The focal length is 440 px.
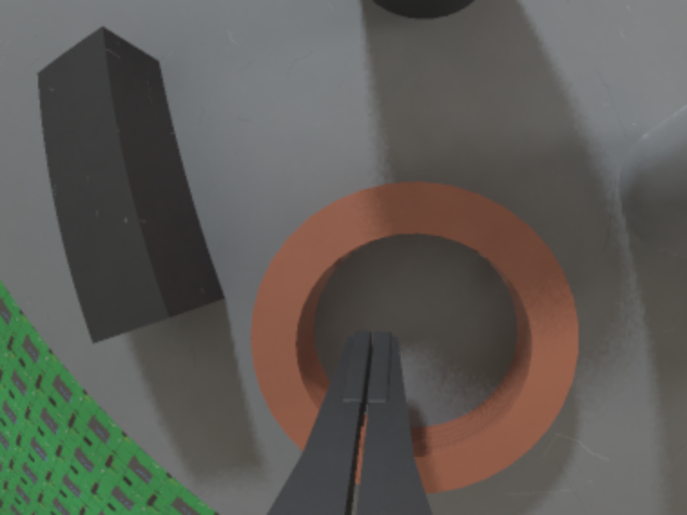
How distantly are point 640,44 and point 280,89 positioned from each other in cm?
14.9

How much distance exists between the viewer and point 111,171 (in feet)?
0.439

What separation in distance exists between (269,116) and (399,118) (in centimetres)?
5.1

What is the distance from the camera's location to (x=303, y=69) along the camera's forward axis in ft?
0.529

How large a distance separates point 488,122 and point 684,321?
4.53 inches

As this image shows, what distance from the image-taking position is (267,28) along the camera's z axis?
163mm

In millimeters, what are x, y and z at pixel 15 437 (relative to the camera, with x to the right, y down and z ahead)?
(-1290, 739, 1324)

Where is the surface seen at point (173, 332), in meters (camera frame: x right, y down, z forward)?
(-0.073, 0.033, 0.180)

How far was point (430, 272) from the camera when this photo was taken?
0.158 metres

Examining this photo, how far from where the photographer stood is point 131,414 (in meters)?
0.188

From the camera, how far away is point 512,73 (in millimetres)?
147

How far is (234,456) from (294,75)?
0.528ft

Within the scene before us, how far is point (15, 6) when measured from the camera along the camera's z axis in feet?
0.632

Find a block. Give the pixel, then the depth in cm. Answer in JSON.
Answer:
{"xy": [122, 189], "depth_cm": 13.3}

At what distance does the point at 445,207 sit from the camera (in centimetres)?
13.2
